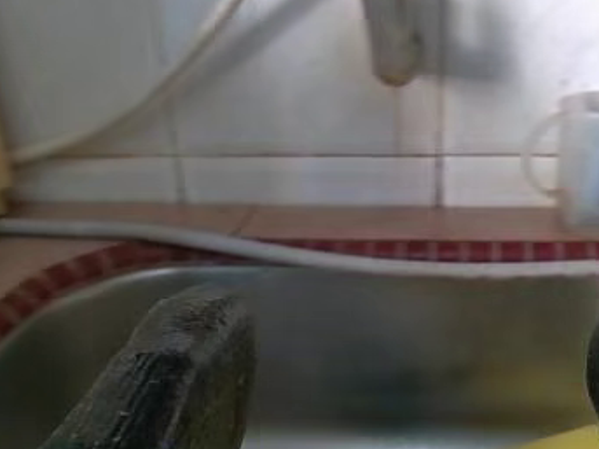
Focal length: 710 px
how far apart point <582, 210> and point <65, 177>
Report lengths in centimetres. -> 36.3 cm
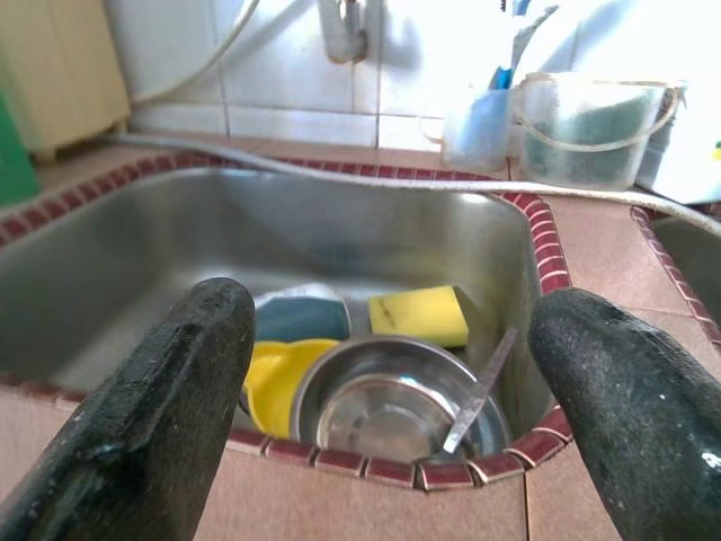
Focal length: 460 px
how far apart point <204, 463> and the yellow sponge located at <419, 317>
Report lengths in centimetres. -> 38.1 cm
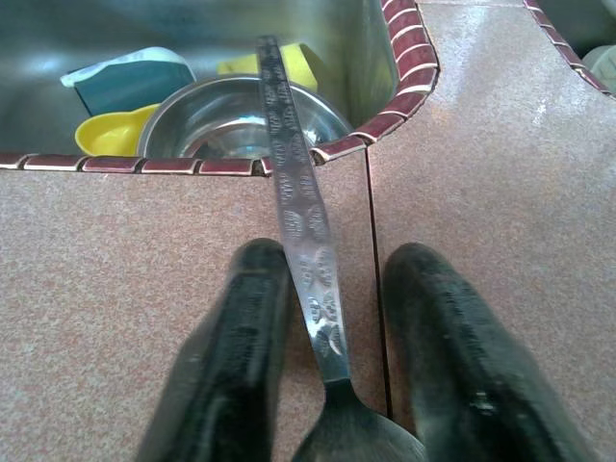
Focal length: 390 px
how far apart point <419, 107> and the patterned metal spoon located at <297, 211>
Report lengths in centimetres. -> 8.2 cm
